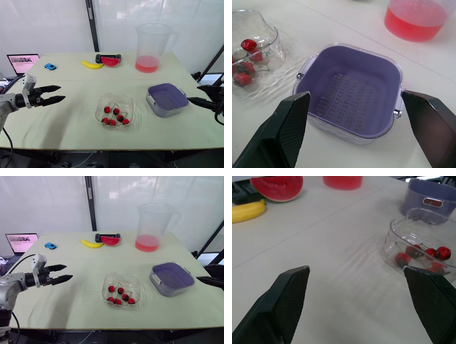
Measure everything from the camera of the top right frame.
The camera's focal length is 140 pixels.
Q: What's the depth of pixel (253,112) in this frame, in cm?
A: 25.4
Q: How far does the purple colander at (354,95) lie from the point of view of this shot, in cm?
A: 26.4
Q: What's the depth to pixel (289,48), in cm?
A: 34.0
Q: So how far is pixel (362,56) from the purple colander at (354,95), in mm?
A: 74
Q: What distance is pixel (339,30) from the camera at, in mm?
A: 396
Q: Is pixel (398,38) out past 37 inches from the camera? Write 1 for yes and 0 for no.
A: 0
